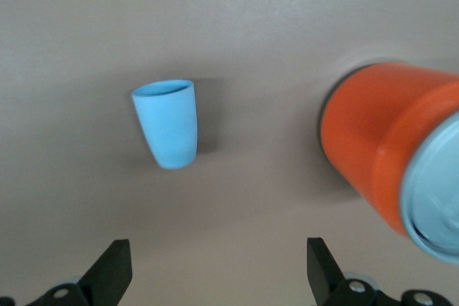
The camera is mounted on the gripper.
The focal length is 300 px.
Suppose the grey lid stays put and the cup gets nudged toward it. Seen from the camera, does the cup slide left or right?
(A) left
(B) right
B
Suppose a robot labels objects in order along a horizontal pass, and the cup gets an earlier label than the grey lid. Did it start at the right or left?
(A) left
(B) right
A
